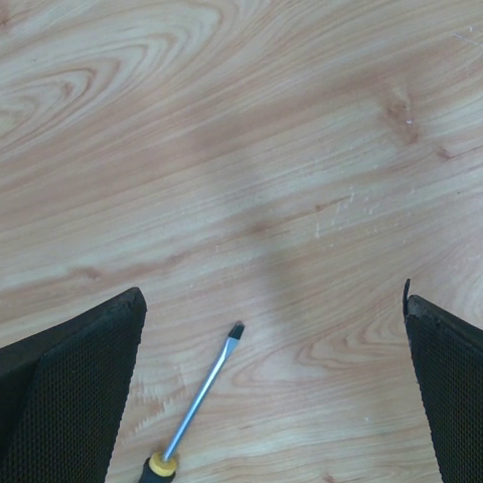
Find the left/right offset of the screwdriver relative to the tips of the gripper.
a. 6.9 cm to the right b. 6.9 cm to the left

b

